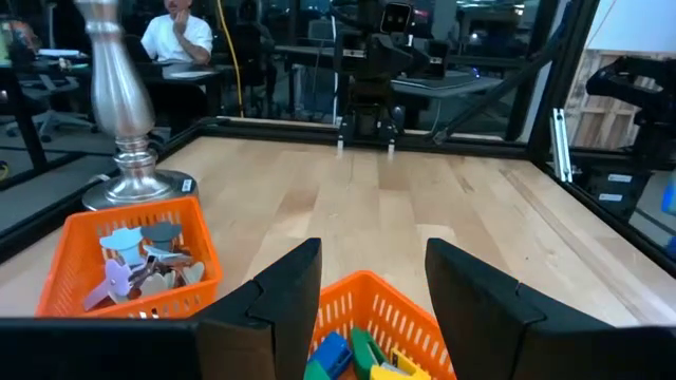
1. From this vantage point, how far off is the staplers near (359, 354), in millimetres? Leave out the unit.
241
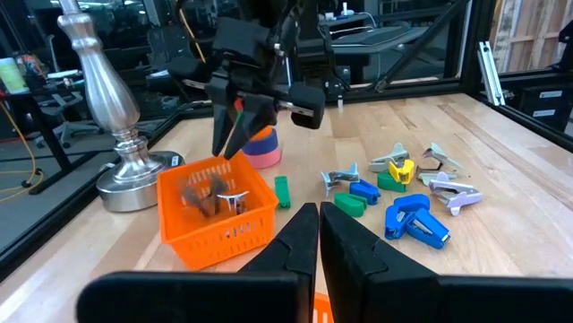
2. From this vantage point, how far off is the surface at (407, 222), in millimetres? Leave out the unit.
294
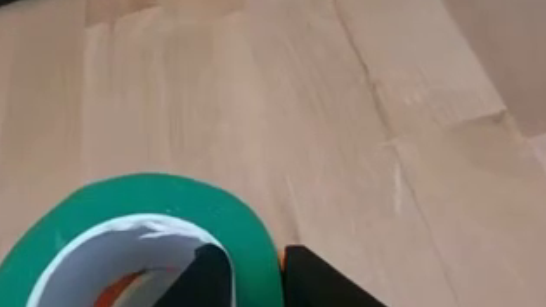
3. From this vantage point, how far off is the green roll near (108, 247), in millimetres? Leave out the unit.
103
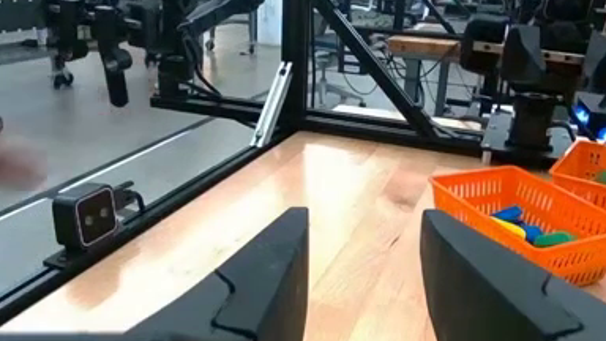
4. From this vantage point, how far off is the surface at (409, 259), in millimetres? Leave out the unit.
466
